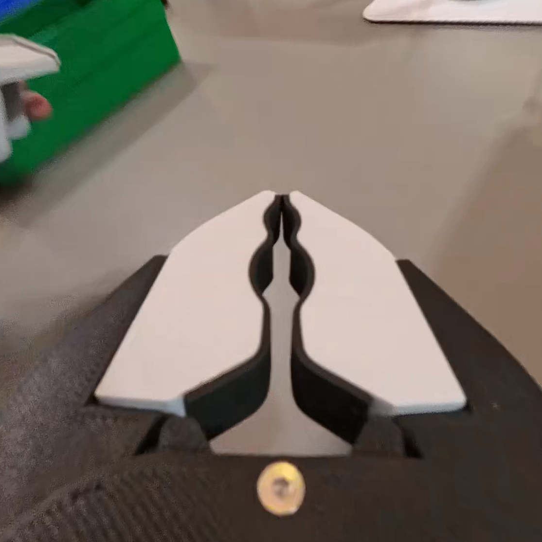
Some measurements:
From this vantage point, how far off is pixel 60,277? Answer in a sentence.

The distance from the camera to pixel 60,277 is 11.8 inches.

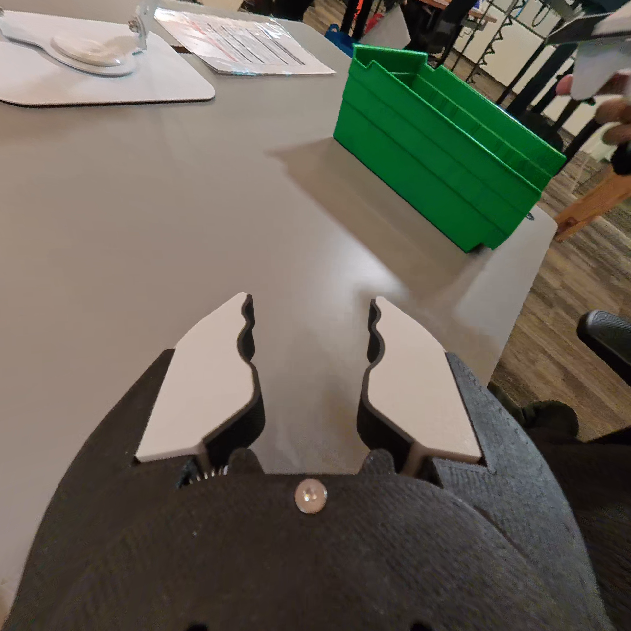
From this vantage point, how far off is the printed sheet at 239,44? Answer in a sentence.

The distance from the camera to the printed sheet at 239,44 is 18.1 inches.

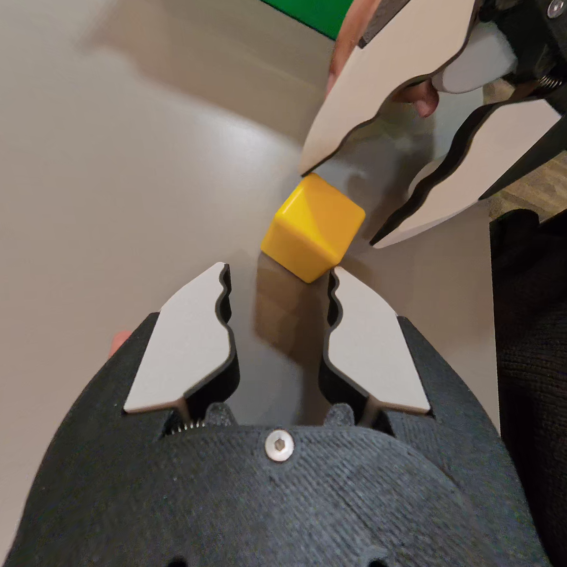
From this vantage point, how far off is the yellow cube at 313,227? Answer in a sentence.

The distance from the camera to the yellow cube at 313,227 is 4.9 inches.

